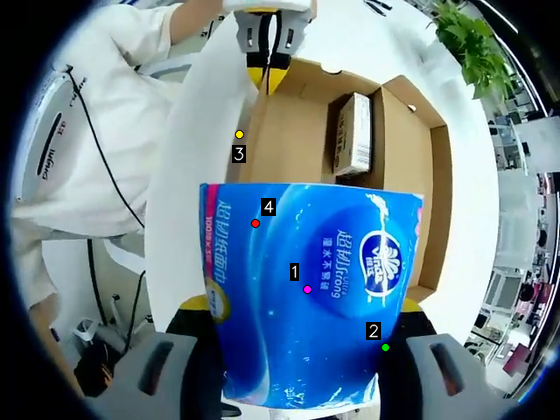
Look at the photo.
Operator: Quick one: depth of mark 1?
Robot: The scene depth at mark 1 is 0.056 m.
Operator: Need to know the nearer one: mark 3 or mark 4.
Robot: Of mark 3 and mark 4, the shallower in depth is mark 4.
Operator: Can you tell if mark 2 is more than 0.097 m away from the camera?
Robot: no
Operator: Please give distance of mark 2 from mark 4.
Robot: In the real scene, mark 2 and mark 4 are separated by 0.077 m, point to point.
